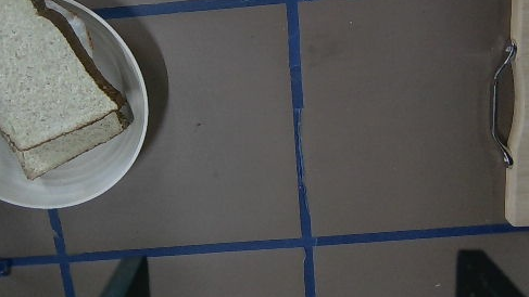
In the gripper frame, how far must I translate up or down so I'm aligned with the bread? I need it in mm. Count up as positive. 50
How far ahead of the fingertips, along the gripper's axis, is the bread? I need it in mm. 268
sideways offset the bread vs gripper
I need it in mm. Positive means right. -212
